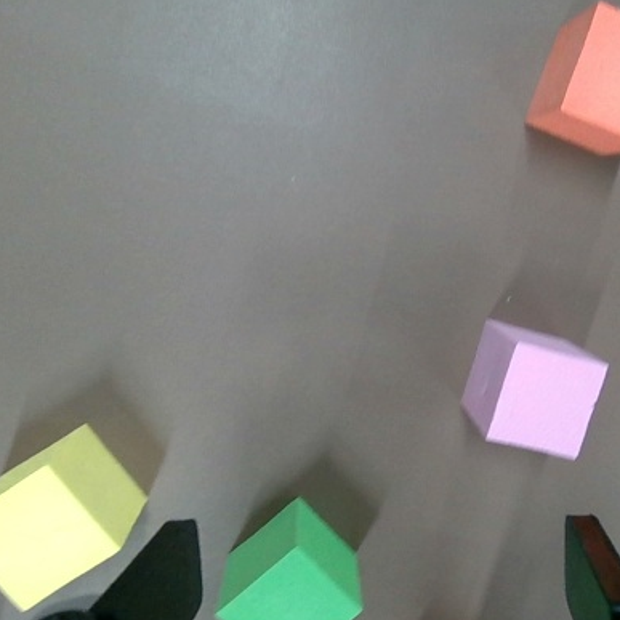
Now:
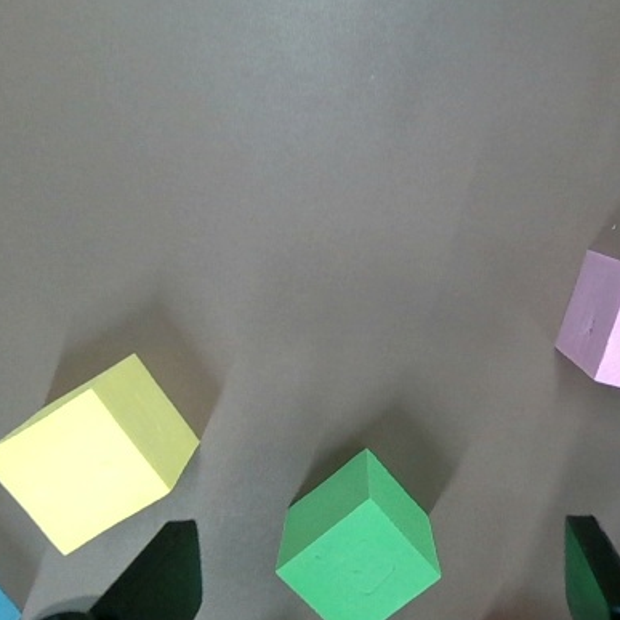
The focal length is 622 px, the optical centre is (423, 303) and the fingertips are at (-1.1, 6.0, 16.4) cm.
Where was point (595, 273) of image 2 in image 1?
[490, 341]
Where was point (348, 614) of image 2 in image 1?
out of view
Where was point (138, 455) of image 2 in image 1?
[89, 518]
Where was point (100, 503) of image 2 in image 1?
[55, 564]
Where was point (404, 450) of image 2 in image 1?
[332, 498]
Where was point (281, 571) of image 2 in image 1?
[221, 612]
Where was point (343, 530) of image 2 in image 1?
[275, 573]
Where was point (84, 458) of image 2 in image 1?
[40, 524]
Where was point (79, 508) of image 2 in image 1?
[35, 568]
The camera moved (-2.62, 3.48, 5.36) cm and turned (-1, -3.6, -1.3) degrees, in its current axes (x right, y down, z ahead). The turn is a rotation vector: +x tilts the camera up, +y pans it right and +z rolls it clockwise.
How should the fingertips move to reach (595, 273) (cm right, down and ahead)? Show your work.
Match in image 1: (490, 341)
Lens distortion: small
Without the rotation = (490, 341) rotated by (1, 3.6, 1.3) degrees = (529, 332)
Shift in x = 529 − 595 = -66 px
Pixels from centre = 529 − 423 = 106 px
Depth = (focal length × move right − pixels from centre × move ahead) ÷ shift = (622 × (-2.62) − 106 × 5.36) ÷ (-66) = (-1629.64 − 568.16) ÷ (-66) = -2197.8 ÷ (-66) = 33.3 cm
Right of the camera = (x − centre x) × depth ÷ focal length = (595 − 423) × 33.3 ÷ 622 = 9.2 cm
Down from the camera = (y − centre y) × depth ÷ focal length = (273 − 303) × 33.3 ÷ 622 = -1.6 cm
From the fingertips = (right, down, depth) − fingertips = (9.2, -1.6, 33.3) − (-1.1, 6.0, 16.4) = (10.3, -7.6, 16.9) cm
Between the fingers? no
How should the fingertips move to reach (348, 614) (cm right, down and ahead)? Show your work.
Match in image 1: out of view, so can't triangulate
Estimated depth ≈ 31.6 cm
Right of the camera = (x − centre x) × depth ÷ focal length = (348 − 423) × 31.6 ÷ 622 = -3.8 cm
Down from the camera = (y − centre y) × depth ÷ focal length = (614 − 303) × 31.6 ÷ 622 = 15.8 cm
From the fingertips = (right, down, depth) − fingertips = (-3.8, 15.8, 31.6) − (-1.1, 6.0, 16.4) = (-2.7, 9.8, 15.2) cm
Between the fingers? no
